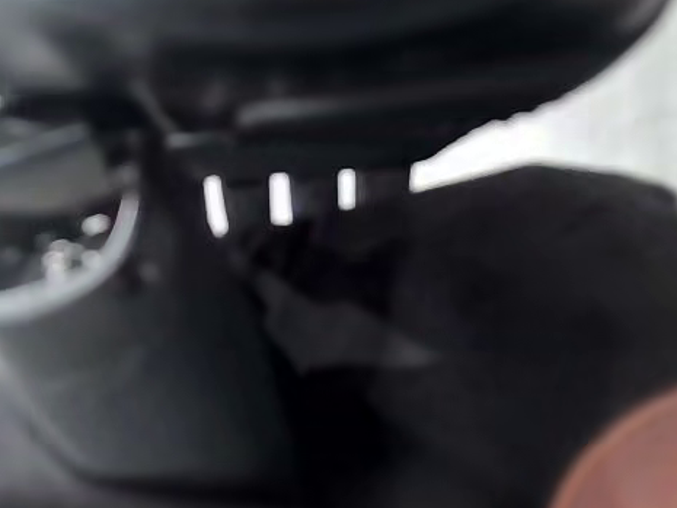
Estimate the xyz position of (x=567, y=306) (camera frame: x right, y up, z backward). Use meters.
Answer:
(0.042, -0.010, -0.085)

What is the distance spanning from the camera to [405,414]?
77mm

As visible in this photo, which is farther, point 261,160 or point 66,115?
point 261,160

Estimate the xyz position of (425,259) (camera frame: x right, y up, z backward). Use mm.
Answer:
(17, -1, -88)

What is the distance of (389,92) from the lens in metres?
0.065

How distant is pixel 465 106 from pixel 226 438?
0.063 m

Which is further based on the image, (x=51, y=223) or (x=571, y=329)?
(x=571, y=329)

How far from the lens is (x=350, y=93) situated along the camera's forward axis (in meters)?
0.064

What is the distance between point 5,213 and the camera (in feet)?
0.190

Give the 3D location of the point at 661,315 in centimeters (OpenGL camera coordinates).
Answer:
(5.7, -1.1, -8.2)

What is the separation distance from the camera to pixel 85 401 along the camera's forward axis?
60mm

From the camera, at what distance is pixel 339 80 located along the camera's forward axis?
0.203 ft

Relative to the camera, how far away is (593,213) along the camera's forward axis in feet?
0.320

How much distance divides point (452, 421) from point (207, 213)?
5.3 cm

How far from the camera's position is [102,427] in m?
0.061

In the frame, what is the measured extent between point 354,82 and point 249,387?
0.049 meters

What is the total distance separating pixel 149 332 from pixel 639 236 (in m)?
0.093

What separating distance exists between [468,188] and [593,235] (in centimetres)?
2.6

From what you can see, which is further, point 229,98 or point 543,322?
point 543,322

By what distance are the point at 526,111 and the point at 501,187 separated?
0.029 m

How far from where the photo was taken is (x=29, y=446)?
0.066 metres
